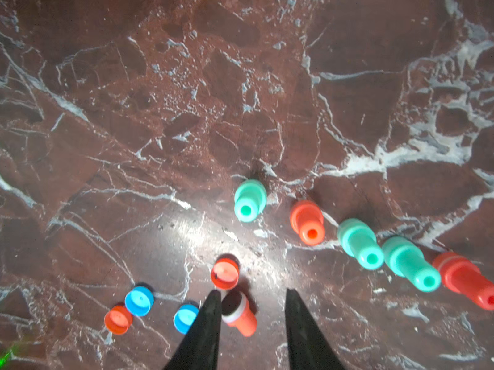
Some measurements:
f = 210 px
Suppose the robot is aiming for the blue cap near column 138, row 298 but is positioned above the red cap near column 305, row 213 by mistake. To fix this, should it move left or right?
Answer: Left.
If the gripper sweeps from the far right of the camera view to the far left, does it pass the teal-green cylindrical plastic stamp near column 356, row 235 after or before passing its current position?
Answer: Before.
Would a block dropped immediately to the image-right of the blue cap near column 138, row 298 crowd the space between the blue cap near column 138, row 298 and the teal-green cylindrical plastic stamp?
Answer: Yes.
